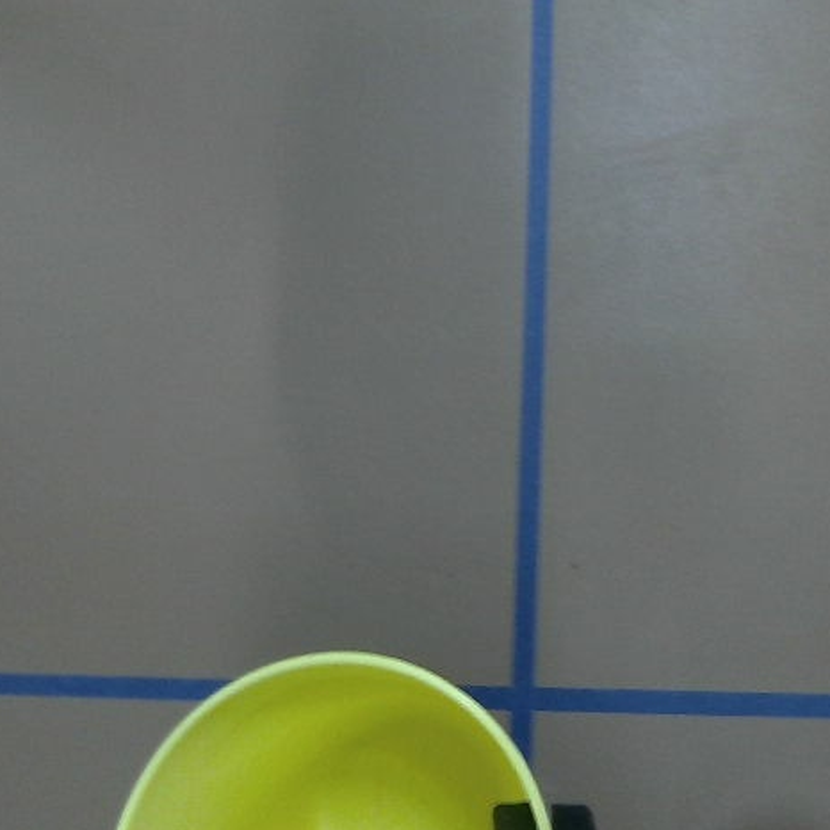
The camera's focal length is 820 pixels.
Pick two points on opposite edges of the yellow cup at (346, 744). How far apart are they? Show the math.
Real size ≈ 7.5 cm
Opposite edges: (162, 744), (512, 744)
Size in pixels = 512 - 162 = 350 px
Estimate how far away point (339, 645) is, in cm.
36.2
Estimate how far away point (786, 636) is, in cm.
34.9
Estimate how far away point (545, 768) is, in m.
0.350
